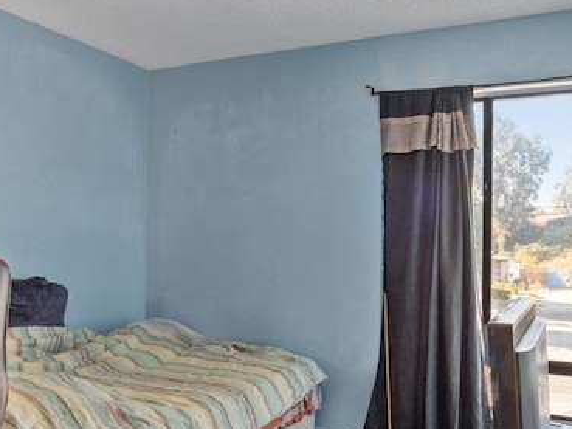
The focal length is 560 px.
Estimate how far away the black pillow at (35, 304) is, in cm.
316.5
